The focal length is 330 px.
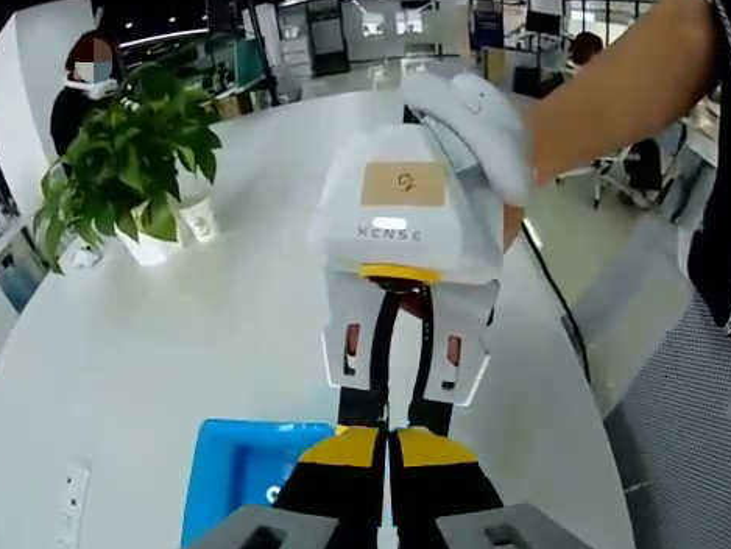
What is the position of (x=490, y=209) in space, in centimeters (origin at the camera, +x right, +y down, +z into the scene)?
(4.6, -2.4, 11.4)

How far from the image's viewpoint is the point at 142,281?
1.640 ft

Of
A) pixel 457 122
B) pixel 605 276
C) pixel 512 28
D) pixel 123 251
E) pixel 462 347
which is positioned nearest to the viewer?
pixel 457 122

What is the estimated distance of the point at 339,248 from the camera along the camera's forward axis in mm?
108

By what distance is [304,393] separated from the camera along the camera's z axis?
1.016 feet

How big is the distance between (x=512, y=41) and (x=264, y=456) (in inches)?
227.39

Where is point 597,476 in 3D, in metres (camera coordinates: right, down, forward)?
(0.199, 0.175, 0.191)

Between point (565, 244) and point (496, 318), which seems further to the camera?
point (565, 244)

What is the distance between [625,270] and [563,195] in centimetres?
200.1

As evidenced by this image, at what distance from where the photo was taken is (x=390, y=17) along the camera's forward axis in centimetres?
443.8

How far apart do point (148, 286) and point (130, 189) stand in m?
0.175

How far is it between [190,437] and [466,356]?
29.7 centimetres

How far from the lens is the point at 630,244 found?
0.248 meters

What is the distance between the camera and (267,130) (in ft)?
3.610

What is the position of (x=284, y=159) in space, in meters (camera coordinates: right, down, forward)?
(-0.214, -0.299, 0.809)

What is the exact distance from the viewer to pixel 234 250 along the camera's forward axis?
521 mm

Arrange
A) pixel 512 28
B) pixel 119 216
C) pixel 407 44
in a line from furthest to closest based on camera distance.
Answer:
pixel 407 44
pixel 512 28
pixel 119 216

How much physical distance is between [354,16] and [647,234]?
623.0cm

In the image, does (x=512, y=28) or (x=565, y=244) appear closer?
(x=565, y=244)

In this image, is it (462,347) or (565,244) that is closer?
(462,347)

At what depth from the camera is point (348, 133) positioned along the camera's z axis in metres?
0.903

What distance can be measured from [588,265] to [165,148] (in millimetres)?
1718

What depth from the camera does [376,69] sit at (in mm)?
5163
